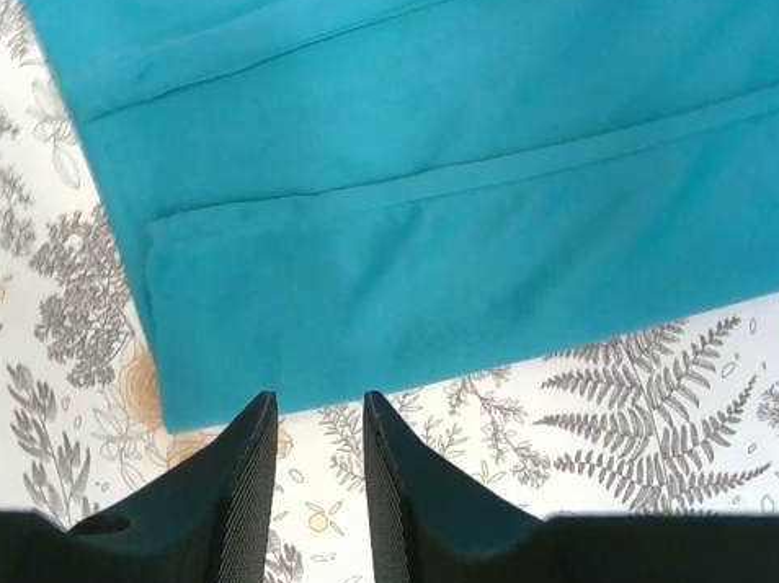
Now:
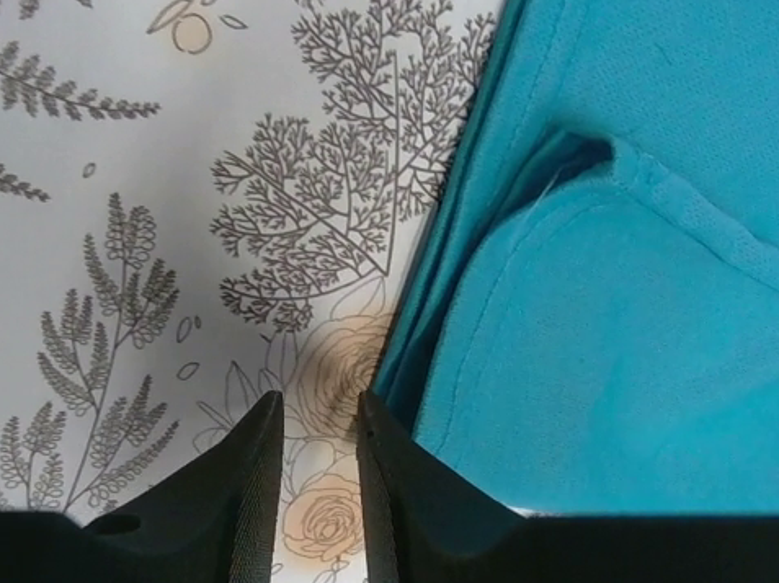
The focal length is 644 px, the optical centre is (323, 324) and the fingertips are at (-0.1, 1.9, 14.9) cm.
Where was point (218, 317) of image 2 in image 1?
[74, 392]
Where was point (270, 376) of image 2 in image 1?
[114, 407]
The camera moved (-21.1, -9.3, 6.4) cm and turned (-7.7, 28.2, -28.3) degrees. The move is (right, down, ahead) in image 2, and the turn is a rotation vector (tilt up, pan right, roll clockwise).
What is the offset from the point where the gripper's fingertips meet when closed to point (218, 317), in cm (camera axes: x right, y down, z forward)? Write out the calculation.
Match in image 1: (74, 392)
Lens distortion: small
With the camera's turn undone = (74, 392) rotated by (7.7, -28.2, 28.3) degrees = (-395, 34)
Parallax in x = -395 - 218 = -613 px
Pixels from centre = -395 - 323 = -718 px
Depth = (focal length * move right - pixels from centre * move ahead) / parallax = (644 * (-21.1) - (-718) * 6.4) / (-613) = (-13588.4 - (-4595.2)) / (-613) = -8993.2 / (-613) = 14.7 cm
Right of the camera = (x - centre x) * depth / focal length = (218 - 323) * 14.7 / 644 = -2.4 cm
Down from the camera = (y - centre y) * depth / focal length = (317 - 324) * 14.7 / 644 = -0.2 cm
From the fingertips = (right, down, depth) - fingertips = (-2.4, -0.2, 14.7) - (-0.1, 1.9, 14.9) = (-2.3, -2.1, -0.2) cm
Would the fingertips close on that exact spot? maybe
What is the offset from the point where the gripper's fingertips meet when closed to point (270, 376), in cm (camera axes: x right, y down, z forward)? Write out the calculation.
Match in image 1: (114, 407)
Lens distortion: small
With the camera's turn undone = (114, 407) rotated by (7.7, -28.2, 28.3) degrees = (-332, 88)
Parallax in x = -332 - 270 = -602 px
Pixels from centre = -332 - 323 = -655 px
Depth = (focal length * move right - pixels from centre * move ahead) / parallax = (644 * (-21.1) - (-655) * 6.4) / (-602) = (-13588.4 - (-4192)) / (-602) = -9396.4 / (-602) = 15.6 cm
Right of the camera = (x - centre x) * depth / focal length = (270 - 323) * 15.6 / 644 = -1.3 cm
Down from the camera = (y - centre y) * depth / focal length = (376 - 324) * 15.6 / 644 = 1.3 cm
From the fingertips = (right, down, depth) - fingertips = (-1.3, 1.3, 15.6) - (-0.1, 1.9, 14.9) = (-1.2, -0.6, 0.7) cm
Would the fingertips close on that exact spot? maybe
